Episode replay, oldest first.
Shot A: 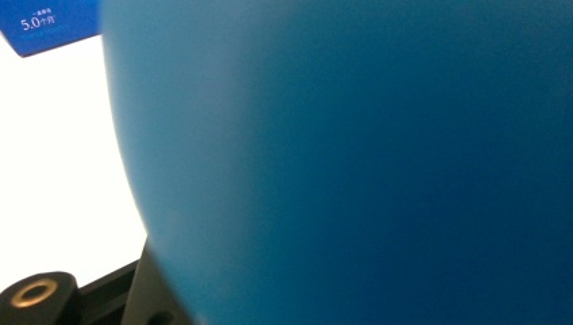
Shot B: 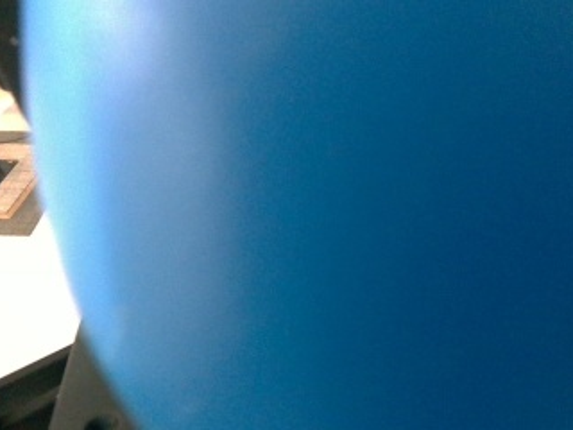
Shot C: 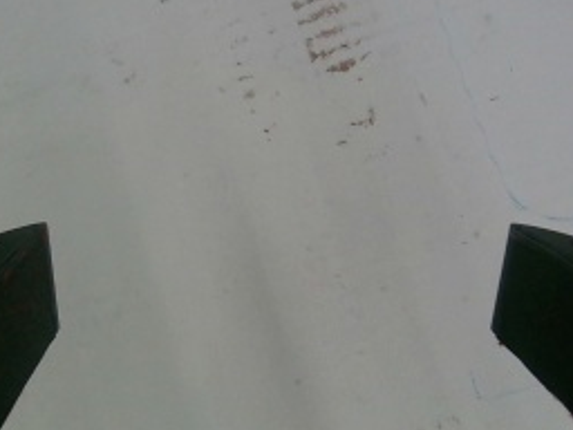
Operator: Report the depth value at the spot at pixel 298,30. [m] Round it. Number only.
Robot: 0.28
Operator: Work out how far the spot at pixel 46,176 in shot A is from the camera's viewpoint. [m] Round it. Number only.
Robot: 0.21
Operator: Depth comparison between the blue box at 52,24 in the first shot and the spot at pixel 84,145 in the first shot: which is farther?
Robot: blue box at 52,24 in the first shot
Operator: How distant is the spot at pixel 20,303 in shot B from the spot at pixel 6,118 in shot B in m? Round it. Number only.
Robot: 1.14
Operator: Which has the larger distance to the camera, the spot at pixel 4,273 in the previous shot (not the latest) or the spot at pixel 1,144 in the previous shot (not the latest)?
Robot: spot at pixel 1,144 in the previous shot (not the latest)
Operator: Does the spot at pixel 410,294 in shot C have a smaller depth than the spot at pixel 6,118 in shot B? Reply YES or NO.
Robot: YES
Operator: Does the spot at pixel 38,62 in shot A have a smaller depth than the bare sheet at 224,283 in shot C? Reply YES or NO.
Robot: NO
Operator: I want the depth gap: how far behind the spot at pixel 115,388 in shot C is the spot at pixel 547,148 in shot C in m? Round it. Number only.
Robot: 0.04
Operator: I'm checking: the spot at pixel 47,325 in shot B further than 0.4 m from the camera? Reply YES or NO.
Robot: YES
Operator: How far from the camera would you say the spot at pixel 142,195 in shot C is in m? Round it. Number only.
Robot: 0.26
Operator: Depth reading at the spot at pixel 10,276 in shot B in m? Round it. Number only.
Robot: 1.16
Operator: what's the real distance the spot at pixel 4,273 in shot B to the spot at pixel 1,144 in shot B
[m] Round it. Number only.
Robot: 0.77
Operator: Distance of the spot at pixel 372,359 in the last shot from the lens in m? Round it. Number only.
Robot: 0.26
